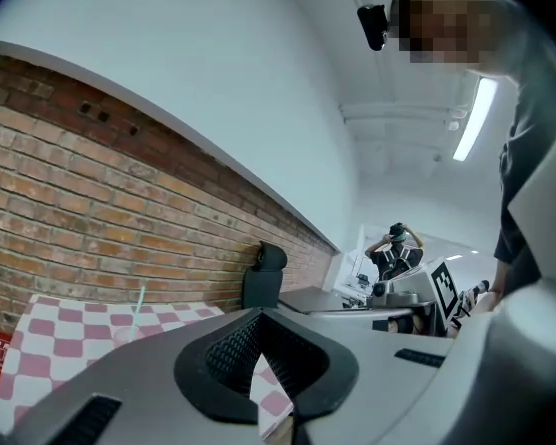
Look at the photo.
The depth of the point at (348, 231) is 270 centimeters.
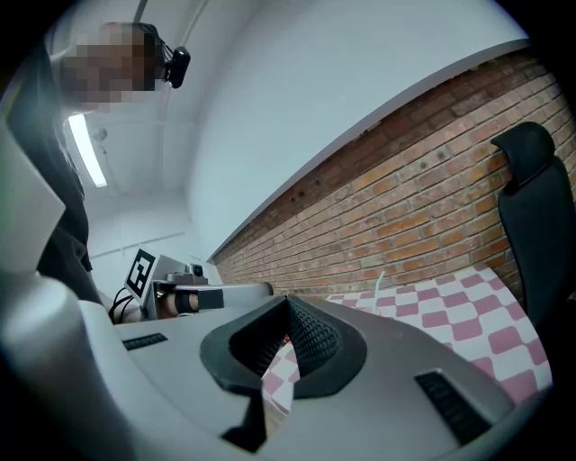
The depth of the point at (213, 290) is 12 centimeters.
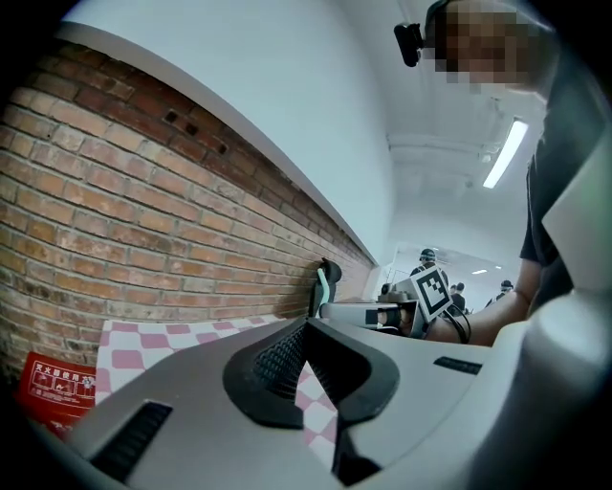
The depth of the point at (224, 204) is 45 centimeters.
